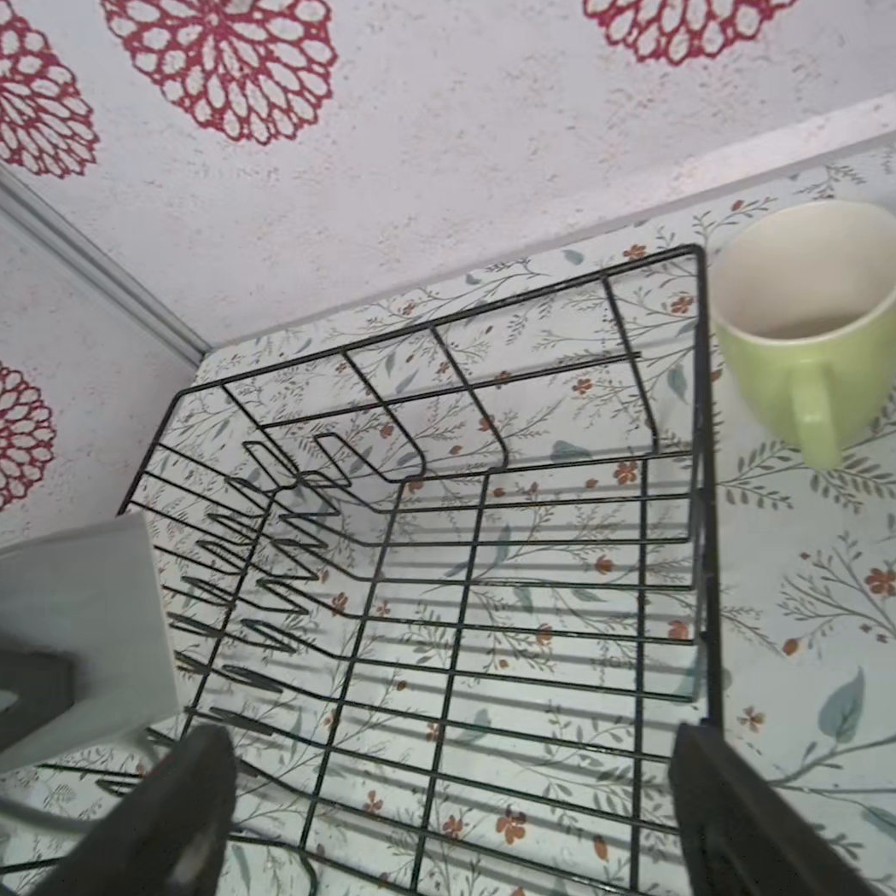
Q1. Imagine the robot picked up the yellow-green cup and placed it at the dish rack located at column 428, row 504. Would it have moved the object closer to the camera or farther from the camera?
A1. Farther

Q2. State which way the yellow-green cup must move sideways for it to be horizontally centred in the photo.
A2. Left

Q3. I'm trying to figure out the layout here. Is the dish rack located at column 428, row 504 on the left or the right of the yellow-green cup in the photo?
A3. Left

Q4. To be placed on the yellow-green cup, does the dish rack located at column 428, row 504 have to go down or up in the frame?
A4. Up

